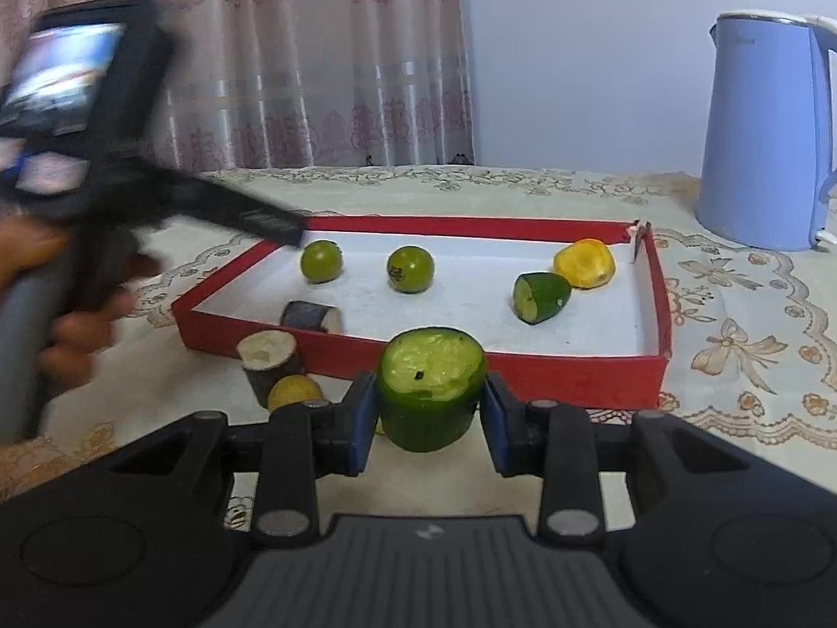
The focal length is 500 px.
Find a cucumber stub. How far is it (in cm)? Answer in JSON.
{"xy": [430, 391], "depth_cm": 12.6}
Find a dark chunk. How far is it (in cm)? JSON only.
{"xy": [311, 316], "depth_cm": 28.2}
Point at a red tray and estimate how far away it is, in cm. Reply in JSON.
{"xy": [659, 299], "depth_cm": 28.2}
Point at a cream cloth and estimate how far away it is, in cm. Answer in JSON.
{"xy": [775, 345], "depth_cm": 26.1}
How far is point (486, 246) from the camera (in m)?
0.42
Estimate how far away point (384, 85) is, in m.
1.31
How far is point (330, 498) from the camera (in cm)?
19.8
